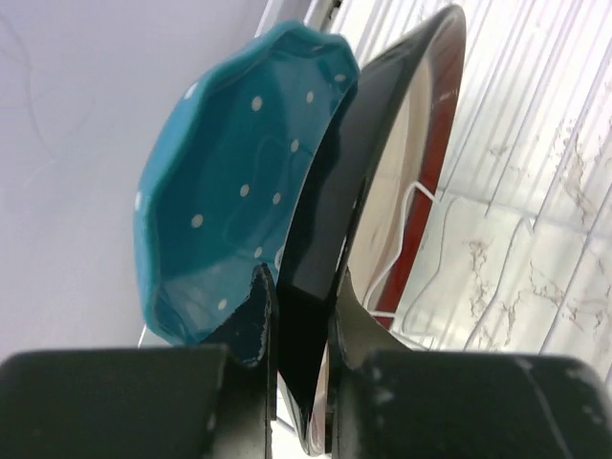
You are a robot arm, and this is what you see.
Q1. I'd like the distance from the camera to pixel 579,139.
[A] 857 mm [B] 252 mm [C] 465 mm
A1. B

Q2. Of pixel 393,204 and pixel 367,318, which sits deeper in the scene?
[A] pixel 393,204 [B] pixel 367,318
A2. A

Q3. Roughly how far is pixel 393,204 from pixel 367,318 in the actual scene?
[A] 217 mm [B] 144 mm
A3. B

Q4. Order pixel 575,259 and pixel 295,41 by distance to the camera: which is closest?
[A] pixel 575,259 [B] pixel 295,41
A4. B

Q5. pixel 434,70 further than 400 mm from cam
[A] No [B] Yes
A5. A

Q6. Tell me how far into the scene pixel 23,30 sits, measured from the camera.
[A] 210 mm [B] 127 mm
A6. A

